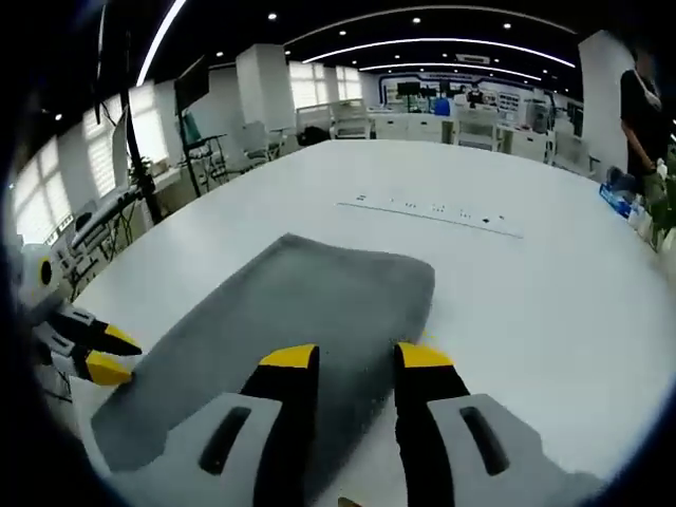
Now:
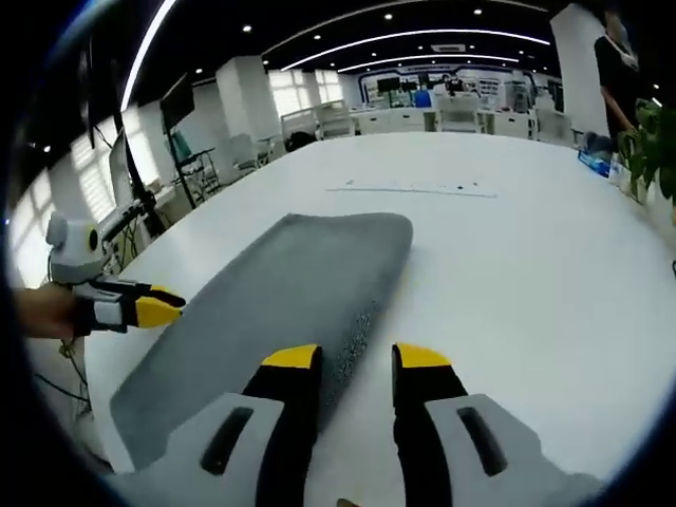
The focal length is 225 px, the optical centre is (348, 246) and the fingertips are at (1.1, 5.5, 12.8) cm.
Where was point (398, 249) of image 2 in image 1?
[417, 306]
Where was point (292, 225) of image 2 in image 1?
[292, 248]
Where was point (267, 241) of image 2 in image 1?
[264, 263]
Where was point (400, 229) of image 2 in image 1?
[421, 281]
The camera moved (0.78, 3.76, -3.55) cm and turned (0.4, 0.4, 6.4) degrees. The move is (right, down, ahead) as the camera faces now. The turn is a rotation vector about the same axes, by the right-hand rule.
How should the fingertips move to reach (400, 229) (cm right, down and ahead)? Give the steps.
Same point in image 1: (421, 281)
Lens distortion: small
With the camera's turn undone = (421, 281) rotated by (-0.4, -0.4, -6.4) degrees = (423, 274)
Shift in y = 274 - 229 = 45 px
Pixels from centre = 274 - 246 = 28 px
Depth = (focal length × move down - pixels from centre × move ahead) / shift = (225 × 3.76 - 28 × (-3.55)) / 45 = (846 - (-99.4)) / 45 = 945.4 / 45 = 21.0 cm
Right of the camera = (x - centre x) × depth / focal length = (400 - 348) × 21.0 / 225 = 4.9 cm
Down from the camera = (y - centre y) × depth / focal length = (229 - 246) × 21.0 / 225 = -1.6 cm
Offset = (right, down, depth) - fingertips = (4.9, -1.6, 21.0) - (1.1, 5.5, 12.8) = (3.8, -7.1, 8.2) cm
Would closing now pinch that exact spot? no
